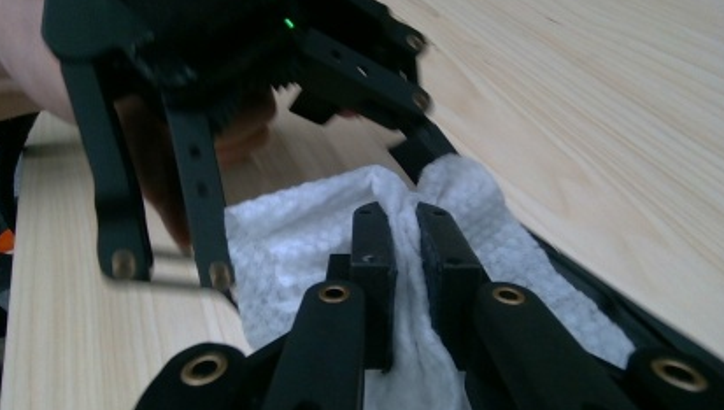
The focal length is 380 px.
Euclidean distance the spot at pixel (547, 191) to the white wipe at pixel (339, 240) (cm):
12.6
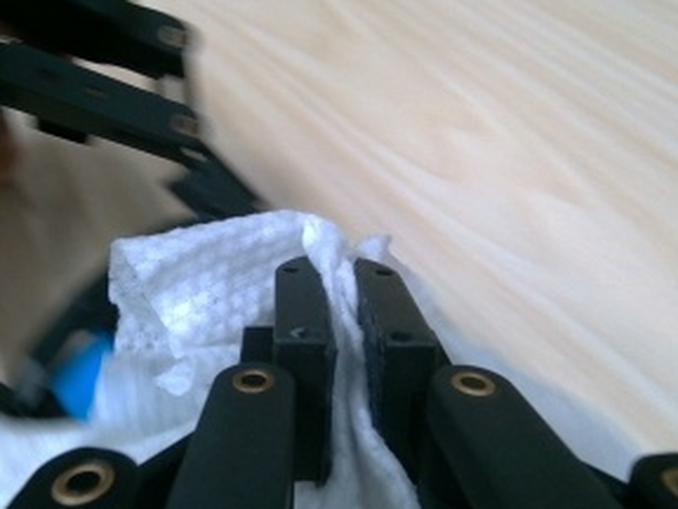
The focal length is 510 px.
Euclidean distance the crinkled white sheet at pixel (196, 291) to the spot at pixel (321, 434) (cm):
4.1
